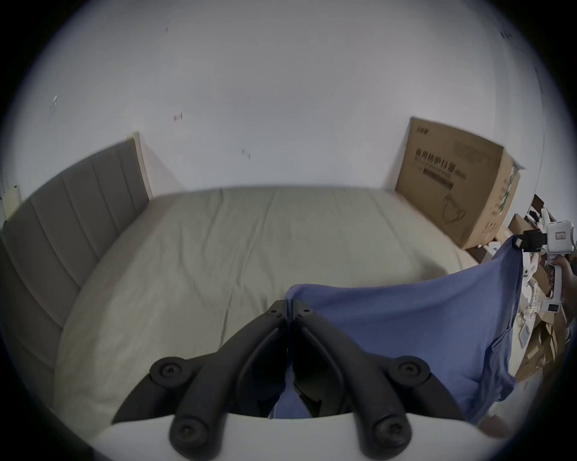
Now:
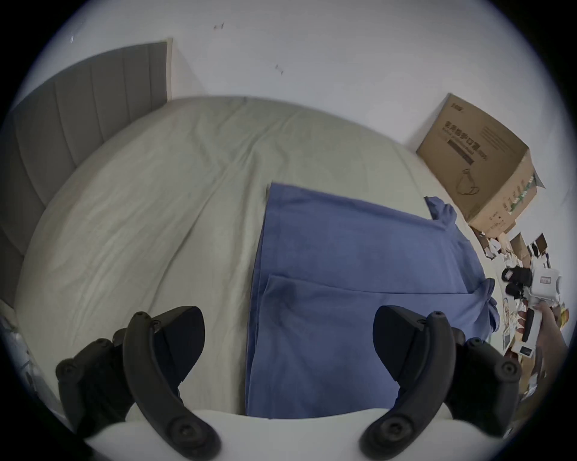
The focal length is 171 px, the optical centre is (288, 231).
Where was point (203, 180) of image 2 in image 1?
[209, 329]
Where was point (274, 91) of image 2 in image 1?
[247, 176]
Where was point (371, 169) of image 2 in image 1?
[355, 254]
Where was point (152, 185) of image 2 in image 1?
[166, 335]
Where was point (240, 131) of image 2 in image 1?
[225, 252]
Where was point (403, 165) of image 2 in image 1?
[386, 222]
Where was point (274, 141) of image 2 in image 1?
[258, 259]
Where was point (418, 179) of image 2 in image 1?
[404, 233]
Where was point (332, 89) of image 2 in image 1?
[300, 160]
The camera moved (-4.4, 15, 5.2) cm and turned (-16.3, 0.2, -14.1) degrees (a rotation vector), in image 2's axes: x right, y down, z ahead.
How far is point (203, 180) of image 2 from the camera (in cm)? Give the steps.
Same point in image 1: (209, 329)
Lens distortion: too large to triangulate
Depth ≈ 25.8 cm
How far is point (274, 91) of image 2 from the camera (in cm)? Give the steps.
Same point in image 1: (247, 176)
Lens distortion: too large to triangulate
Depth ≈ 65.4 cm
